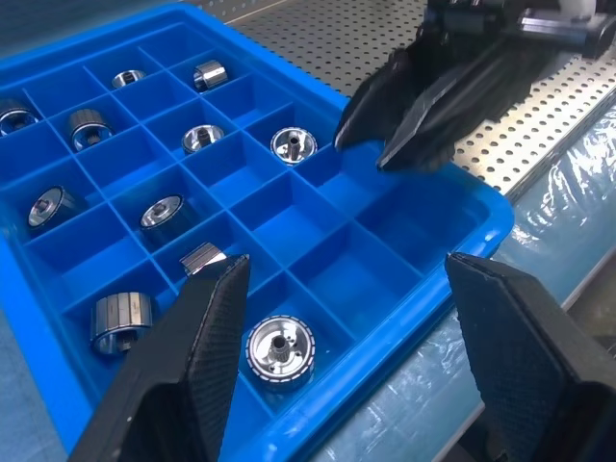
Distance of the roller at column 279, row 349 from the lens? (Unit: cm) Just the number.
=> 18.6
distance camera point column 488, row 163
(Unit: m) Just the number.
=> 0.314
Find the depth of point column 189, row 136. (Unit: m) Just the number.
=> 0.291
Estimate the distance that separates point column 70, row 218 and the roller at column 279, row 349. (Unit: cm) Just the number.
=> 17.3
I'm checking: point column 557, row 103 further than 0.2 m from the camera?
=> Yes
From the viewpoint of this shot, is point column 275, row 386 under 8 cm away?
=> No
